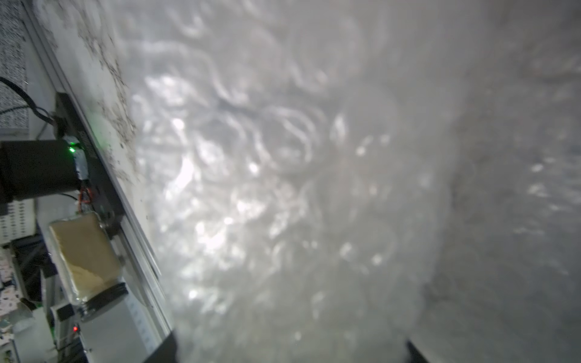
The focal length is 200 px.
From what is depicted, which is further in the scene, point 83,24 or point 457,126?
point 83,24

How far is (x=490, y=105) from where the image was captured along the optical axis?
0.209 feet

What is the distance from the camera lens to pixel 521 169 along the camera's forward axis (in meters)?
0.062

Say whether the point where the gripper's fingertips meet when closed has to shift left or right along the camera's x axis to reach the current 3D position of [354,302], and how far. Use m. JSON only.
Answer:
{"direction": "right", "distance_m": 0.033}

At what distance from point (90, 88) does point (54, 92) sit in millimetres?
151

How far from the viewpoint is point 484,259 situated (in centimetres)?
7.1

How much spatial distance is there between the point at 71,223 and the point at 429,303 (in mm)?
343

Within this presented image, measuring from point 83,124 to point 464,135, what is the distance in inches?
15.04

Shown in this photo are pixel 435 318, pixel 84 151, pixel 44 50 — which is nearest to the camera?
pixel 435 318

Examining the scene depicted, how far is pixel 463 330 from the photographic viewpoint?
0.256 ft

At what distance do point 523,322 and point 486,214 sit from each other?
0.118 feet

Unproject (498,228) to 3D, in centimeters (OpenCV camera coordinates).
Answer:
(7.2, 1.7, 6.8)

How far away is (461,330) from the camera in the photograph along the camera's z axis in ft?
0.257

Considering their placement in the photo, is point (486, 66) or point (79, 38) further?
point (79, 38)

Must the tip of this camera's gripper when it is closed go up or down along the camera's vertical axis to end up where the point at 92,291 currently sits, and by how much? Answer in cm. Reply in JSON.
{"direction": "down", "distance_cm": 7.2}

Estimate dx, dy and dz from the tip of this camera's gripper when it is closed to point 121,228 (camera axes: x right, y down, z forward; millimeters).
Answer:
(-205, 12, 161)

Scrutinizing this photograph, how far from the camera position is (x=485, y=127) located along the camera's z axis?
6.7 centimetres

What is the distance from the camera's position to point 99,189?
0.246 m

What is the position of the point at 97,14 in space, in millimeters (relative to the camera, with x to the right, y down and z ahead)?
(-177, -143, 193)

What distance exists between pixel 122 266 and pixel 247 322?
26.2 centimetres

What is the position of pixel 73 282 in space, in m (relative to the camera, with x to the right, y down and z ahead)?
(-0.230, 0.109, 0.223)

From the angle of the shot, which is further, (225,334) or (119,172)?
(119,172)

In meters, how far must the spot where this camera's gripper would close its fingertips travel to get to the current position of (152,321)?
0.241

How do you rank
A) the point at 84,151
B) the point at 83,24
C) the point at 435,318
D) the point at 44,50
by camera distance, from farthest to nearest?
1. the point at 44,50
2. the point at 84,151
3. the point at 83,24
4. the point at 435,318

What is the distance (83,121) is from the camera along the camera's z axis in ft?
0.860

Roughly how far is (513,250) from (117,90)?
28.4 cm

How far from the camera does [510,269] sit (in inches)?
2.68
